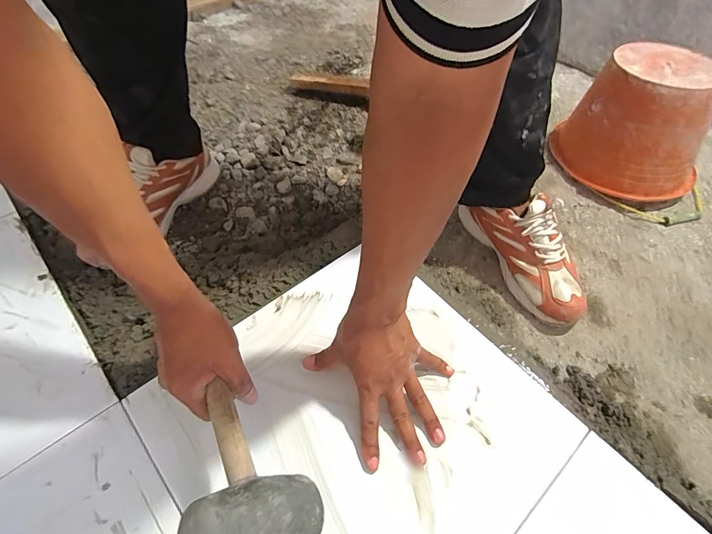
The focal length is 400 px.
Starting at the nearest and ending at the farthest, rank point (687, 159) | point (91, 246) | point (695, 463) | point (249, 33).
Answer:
point (91, 246)
point (695, 463)
point (687, 159)
point (249, 33)

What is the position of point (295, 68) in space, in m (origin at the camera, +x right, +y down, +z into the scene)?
(-0.154, -0.514, 1.047)

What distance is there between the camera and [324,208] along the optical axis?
0.746m

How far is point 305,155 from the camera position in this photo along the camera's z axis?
2.747 feet

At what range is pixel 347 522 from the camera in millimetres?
419

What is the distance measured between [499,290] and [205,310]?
0.453 m

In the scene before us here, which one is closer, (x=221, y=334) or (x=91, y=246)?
(x=91, y=246)

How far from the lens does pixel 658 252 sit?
68.0cm

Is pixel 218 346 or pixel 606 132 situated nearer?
pixel 218 346

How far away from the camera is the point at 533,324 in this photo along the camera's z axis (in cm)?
60.6

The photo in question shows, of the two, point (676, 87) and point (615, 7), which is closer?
point (676, 87)

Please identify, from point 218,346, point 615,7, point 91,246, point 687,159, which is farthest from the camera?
point 615,7

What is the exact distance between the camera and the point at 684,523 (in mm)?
420

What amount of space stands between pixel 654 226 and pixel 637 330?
9.77 inches

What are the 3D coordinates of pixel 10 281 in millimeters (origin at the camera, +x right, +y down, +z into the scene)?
(-484, 21, 594)

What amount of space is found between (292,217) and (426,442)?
1.448ft

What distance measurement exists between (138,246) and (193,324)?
0.287ft

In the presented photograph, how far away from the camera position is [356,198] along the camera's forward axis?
2.491ft

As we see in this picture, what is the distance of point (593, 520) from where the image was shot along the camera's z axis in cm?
45.4

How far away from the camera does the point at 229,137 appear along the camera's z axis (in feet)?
2.900

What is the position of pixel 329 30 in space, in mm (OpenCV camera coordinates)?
(-77, -709, 1204)

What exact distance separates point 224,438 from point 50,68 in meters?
0.325

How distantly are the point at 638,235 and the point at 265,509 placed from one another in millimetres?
760
